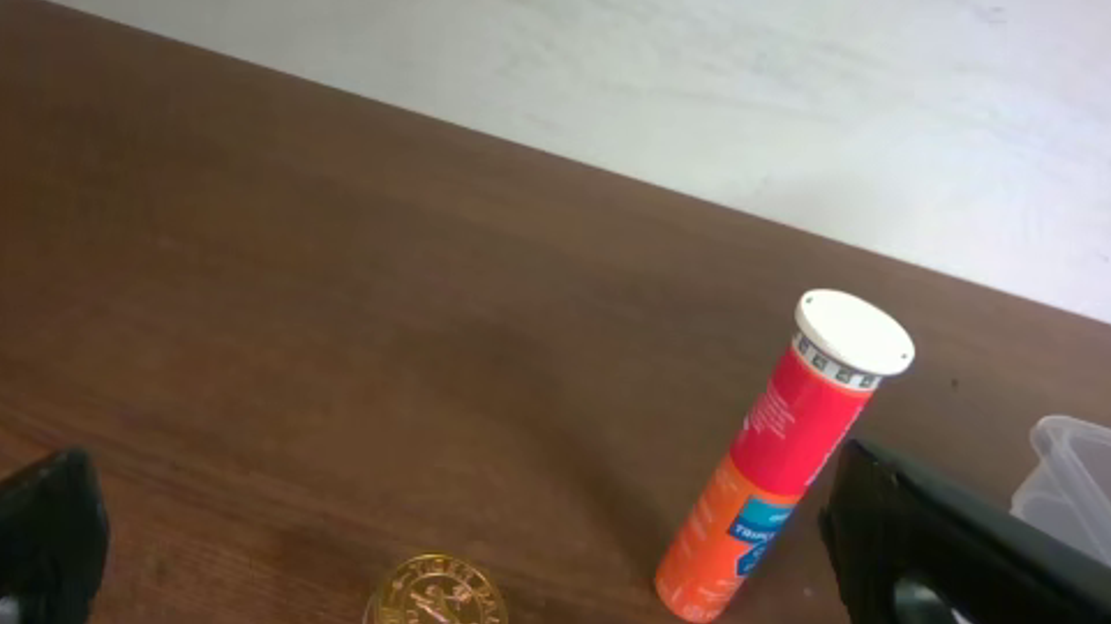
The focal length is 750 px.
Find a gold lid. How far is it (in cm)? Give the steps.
Location: (437, 597)
Edge pixels: (375, 593), (497, 593)
Span in pixels = 497 - 375 = 122 px
Actual span ≈ 4.4 cm
Distance from the camera = focal length × actual span / span in pixels = 750 × 4.4 / 122 = 27.0 cm
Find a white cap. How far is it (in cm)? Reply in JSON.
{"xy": [853, 331], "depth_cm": 21.4}
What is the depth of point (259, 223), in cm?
44.4
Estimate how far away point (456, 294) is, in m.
0.427
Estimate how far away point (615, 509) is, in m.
0.318
